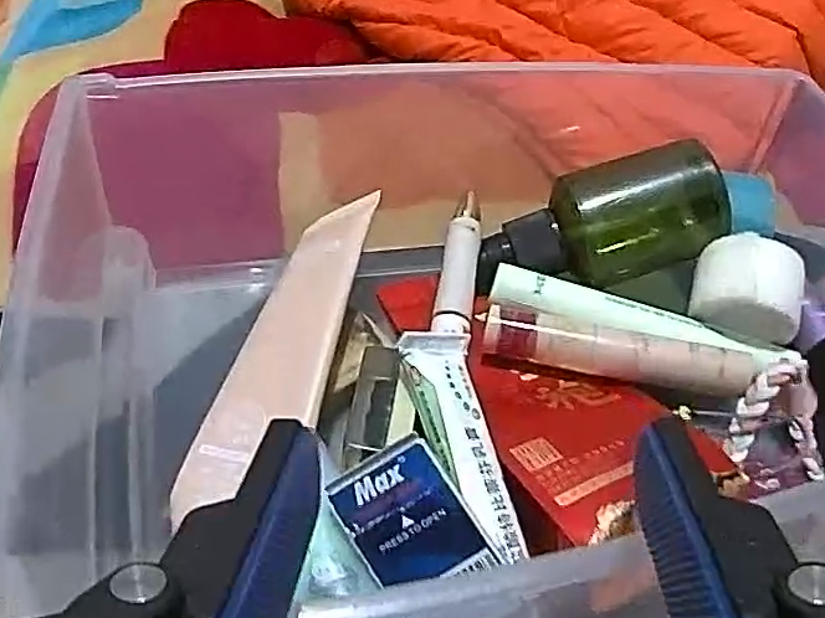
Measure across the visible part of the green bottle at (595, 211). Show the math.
Real span ≈ 3.9 cm
Opposite edges: (583, 170), (617, 283)
Span in pixels = √((617 − 583)² + (283 − 170)²) = 118 px
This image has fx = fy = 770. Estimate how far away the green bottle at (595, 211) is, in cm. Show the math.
Depth = focal length × real span / span in pixels = 770 × 3.9 / 118 = 25.4 cm
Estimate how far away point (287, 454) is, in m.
0.109
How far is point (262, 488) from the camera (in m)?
0.099
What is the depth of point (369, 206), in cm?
24.1
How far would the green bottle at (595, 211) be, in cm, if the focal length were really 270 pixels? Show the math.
Depth = focal length × real span / span in pixels = 270 × 3.9 / 118 = 8.9 cm
